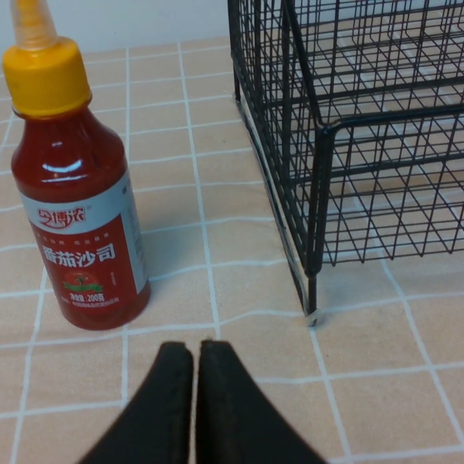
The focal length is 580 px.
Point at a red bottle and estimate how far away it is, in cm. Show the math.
Position in the image: (69, 171)
Endpoints: (16, 180), (123, 144)
Size in pixels = sqrt((123 - 16)^2 + (180 - 144)^2) = 113 px
Real size ≈ 4.9 cm
Distance = focal length * real size / size in pixels = 580 * 4.9 / 113 = 25.2 cm
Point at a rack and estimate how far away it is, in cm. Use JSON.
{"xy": [376, 73], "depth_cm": 46.8}
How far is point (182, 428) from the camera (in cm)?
8.3
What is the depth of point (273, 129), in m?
0.348
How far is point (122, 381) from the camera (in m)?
0.281
